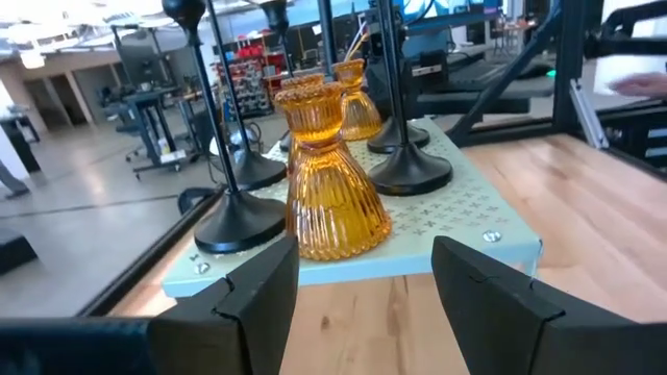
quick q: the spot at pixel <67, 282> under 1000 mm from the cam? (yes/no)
No.
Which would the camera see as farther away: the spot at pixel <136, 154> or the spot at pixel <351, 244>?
The spot at pixel <136, 154>.
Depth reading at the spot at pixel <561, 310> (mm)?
60 mm.
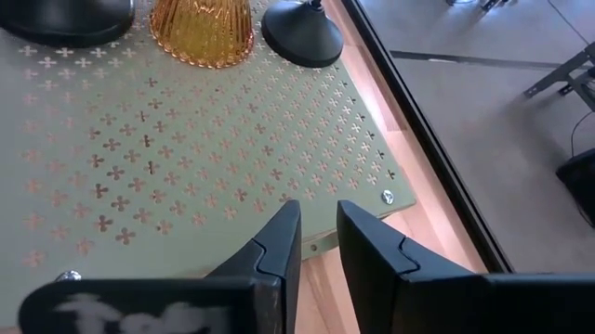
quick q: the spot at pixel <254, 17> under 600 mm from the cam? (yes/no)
Yes.
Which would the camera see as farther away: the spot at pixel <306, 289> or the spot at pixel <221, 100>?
The spot at pixel <306, 289>.
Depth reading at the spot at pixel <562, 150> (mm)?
2251 mm.
